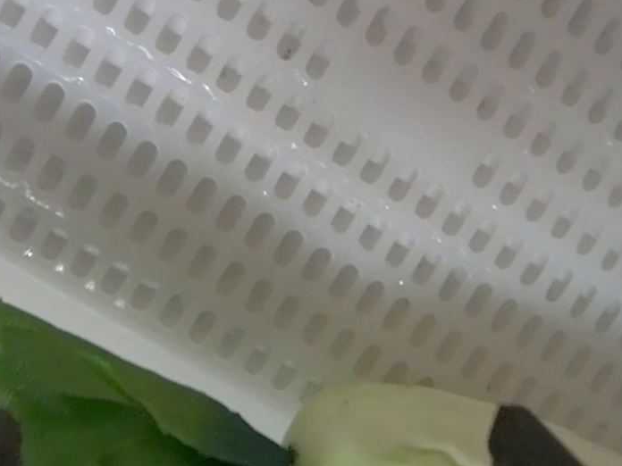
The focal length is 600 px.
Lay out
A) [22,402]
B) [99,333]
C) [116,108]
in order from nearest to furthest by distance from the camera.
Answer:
[22,402] < [116,108] < [99,333]

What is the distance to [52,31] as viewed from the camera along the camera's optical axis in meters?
0.15

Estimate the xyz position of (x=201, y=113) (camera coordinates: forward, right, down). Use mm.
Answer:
(160, -30, -31)

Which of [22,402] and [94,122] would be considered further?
[94,122]

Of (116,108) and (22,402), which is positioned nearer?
(22,402)

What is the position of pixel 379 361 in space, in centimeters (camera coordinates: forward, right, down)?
(19.3, 1.9, 3.3)

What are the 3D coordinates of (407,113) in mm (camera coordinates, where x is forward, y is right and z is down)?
(169, 27, -32)

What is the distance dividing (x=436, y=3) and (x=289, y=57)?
0.139ft

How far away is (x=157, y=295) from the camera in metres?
0.17

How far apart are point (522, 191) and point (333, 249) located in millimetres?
57

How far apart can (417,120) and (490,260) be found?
0.150ft

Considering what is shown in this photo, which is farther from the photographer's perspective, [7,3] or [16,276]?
[16,276]

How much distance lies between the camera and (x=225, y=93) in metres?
0.16

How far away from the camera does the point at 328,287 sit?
0.599ft

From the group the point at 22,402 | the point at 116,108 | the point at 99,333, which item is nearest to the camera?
the point at 22,402

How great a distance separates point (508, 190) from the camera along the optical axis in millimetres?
181

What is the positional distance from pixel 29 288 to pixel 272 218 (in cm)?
7.1

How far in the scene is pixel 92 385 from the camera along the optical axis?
134mm

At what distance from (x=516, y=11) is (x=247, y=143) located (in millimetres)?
82

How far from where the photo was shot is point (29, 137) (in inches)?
6.08

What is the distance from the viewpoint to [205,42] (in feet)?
0.50

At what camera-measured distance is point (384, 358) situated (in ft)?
0.63

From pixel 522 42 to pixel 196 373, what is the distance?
0.421ft
